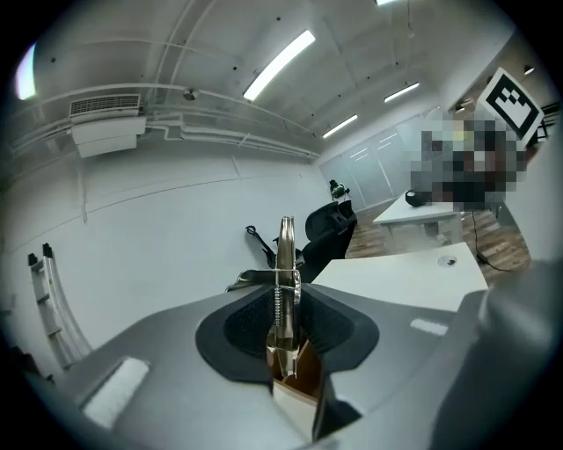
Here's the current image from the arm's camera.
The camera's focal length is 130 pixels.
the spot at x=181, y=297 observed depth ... 1.063 m
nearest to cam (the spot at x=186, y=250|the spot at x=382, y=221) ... the spot at x=382, y=221
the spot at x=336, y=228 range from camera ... 0.707 m
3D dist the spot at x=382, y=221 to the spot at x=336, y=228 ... 0.415 m
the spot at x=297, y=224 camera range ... 2.511 m
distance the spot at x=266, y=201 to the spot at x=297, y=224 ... 0.746 m
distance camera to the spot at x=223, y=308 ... 0.063 m
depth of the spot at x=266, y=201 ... 2.196 m
